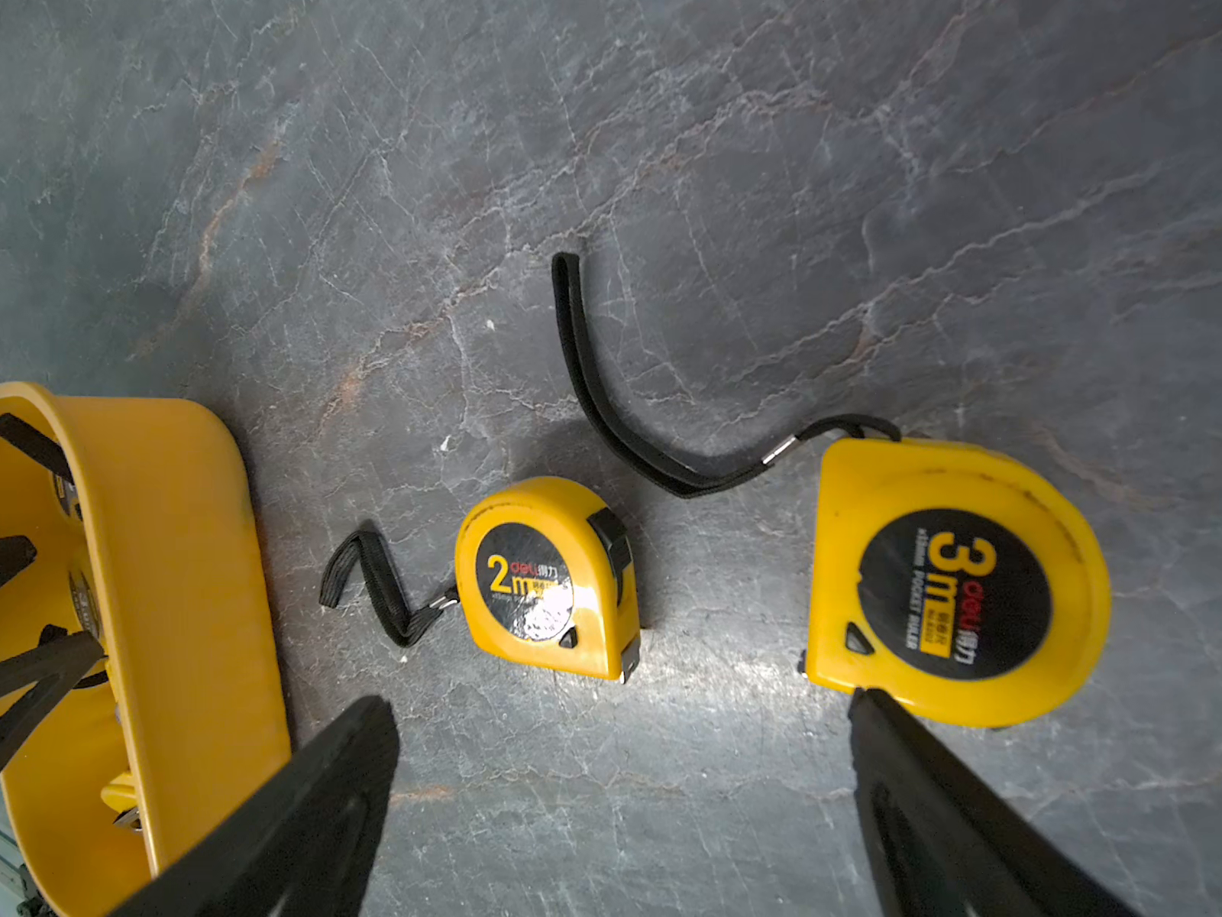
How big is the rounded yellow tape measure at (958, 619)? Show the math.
Actual span ≈ 5.7 cm
Opposite edges: (950, 723), (973, 446)
Span in the image = √((973 - 950)² + (723 - 446)²) = 278 px
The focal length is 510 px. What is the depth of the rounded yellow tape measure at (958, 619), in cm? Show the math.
Depth = focal length × actual span / span in the image = 510 × 5.7 / 278 = 10.5 cm
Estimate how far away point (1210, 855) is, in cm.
11.8
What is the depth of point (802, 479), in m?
0.146
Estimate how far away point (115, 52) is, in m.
0.263
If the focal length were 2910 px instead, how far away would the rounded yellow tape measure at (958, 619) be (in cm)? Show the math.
Depth = focal length × actual span / span in the image = 2910 × 5.7 / 278 = 59.7 cm
